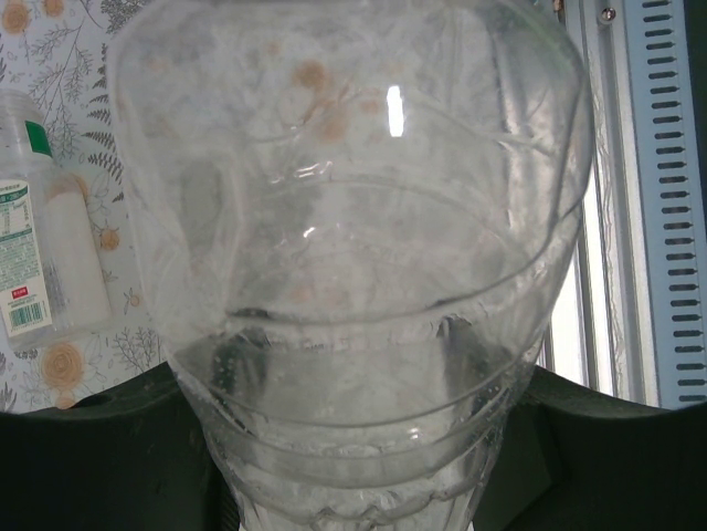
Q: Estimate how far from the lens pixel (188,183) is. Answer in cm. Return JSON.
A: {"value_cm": 32.8}
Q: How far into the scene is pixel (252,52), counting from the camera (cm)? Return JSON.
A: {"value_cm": 33.7}
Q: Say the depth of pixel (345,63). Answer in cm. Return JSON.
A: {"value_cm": 33.0}
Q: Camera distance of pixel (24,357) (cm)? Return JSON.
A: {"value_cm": 37.6}
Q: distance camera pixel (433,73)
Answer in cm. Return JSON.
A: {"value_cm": 32.1}
